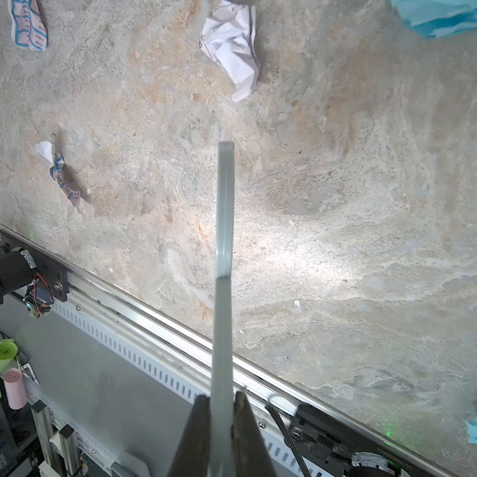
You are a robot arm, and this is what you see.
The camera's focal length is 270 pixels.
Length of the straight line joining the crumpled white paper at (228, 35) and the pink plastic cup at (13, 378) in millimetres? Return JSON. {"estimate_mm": 891}
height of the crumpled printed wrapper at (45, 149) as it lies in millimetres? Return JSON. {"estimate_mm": 24}
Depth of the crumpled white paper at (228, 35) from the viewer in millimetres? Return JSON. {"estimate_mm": 209}
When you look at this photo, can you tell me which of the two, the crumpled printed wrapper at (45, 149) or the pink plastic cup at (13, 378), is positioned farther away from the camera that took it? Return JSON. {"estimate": "pink plastic cup"}
